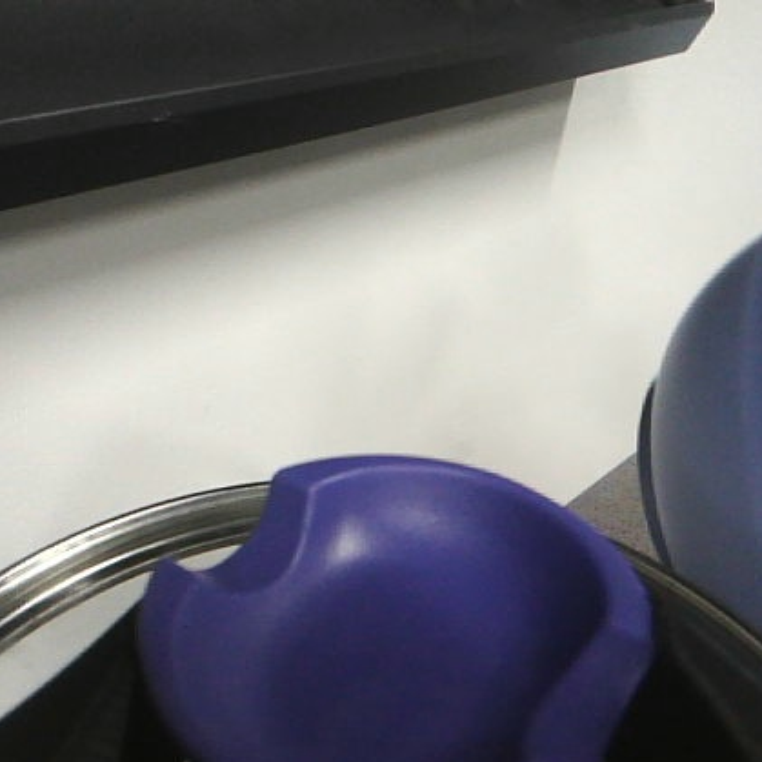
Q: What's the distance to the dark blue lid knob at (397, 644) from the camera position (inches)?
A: 4 inches
